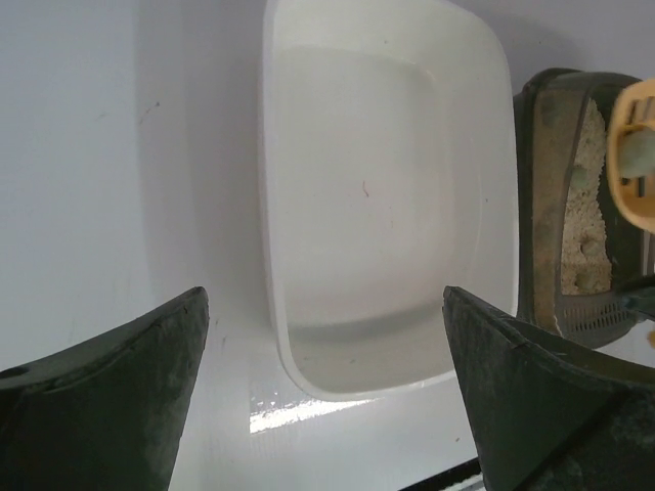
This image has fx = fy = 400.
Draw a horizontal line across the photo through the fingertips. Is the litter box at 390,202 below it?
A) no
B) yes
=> A
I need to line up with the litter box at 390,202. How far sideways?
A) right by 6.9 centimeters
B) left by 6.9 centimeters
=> A
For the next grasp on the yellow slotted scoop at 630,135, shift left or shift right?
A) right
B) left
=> A
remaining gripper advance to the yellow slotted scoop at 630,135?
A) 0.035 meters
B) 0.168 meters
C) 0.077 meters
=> B
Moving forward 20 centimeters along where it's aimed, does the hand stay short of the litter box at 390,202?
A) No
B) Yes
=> B
